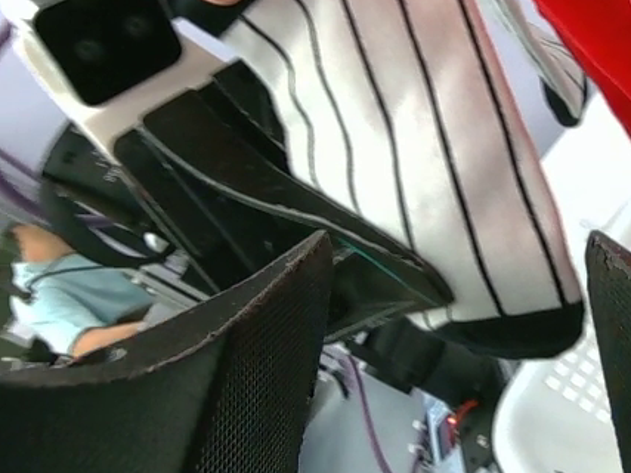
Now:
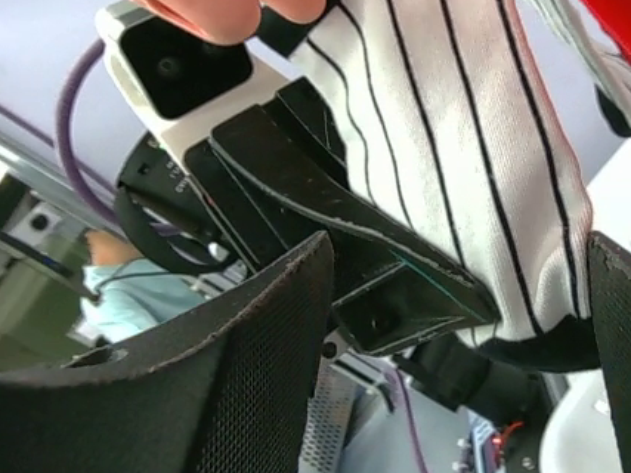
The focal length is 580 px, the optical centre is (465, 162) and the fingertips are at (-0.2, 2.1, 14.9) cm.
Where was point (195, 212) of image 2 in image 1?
[127, 202]
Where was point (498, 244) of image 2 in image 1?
[455, 228]
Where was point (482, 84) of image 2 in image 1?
[441, 69]
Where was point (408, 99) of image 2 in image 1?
[362, 82]
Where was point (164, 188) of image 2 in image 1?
[92, 178]
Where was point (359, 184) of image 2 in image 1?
[302, 169]
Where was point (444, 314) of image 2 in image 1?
[394, 298]
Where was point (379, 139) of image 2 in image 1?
[327, 124]
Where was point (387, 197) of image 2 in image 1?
[334, 182]
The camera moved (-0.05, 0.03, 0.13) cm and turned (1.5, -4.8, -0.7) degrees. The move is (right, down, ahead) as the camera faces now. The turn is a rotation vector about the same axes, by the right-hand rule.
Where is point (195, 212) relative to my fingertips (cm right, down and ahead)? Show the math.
Match in image 1: (127, 202)
Lens distortion: small
Without the rotation = (127, 202) rotated by (-1.5, 4.8, 0.7) degrees = (188, 212)
Parallax in x = 188 - 195 = -7 px, too small to triangulate
Depth by eye ~ 27.8 cm
Right of the camera = (x - centre x) * depth / focal length = (195 - 465) * 27.8 / 580 = -12.9 cm
Down from the camera = (y - centre y) * depth / focal length = (212 - 162) * 27.8 / 580 = 2.4 cm
From the fingertips = (right, down, depth) - fingertips = (-12.9, 2.4, 27.8) - (-0.2, 2.1, 14.9) = (-12.7, 0.3, 12.9) cm
Between the fingers? no
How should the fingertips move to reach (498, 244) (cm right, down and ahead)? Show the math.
Match in image 1: (455, 228)
Lens distortion: small
Without the rotation = (455, 228) rotated by (-1.5, 4.8, 0.7) degrees = (503, 244)
Parallax in x = 503 - 498 = 5 px, too small to triangulate
Depth by eye ~ 14.7 cm
Right of the camera = (x - centre x) * depth / focal length = (498 - 465) * 14.7 / 580 = 0.8 cm
Down from the camera = (y - centre y) * depth / focal length = (244 - 162) * 14.7 / 580 = 2.1 cm
From the fingertips = (right, down, depth) - fingertips = (0.8, 2.1, 14.7) - (-0.2, 2.1, 14.9) = (1.0, 0.0, -0.2) cm
Between the fingers? yes
